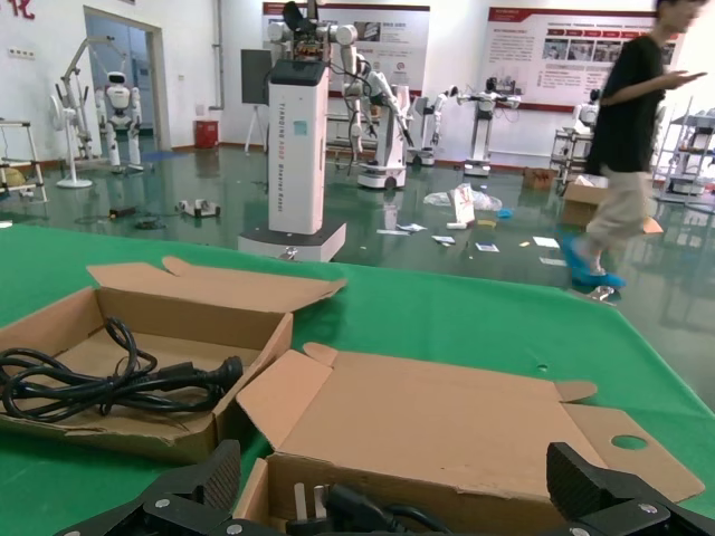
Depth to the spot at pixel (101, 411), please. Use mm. 387 mm or so.
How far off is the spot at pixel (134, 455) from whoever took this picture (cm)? Looks like 34.3 cm.
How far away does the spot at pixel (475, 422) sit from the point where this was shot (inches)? I'd say 14.7 in.
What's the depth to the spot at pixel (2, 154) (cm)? It's roughly 435.1 cm from the lens.
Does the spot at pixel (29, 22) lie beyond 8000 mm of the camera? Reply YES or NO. NO
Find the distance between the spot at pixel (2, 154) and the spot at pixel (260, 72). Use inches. approx 149.9 in
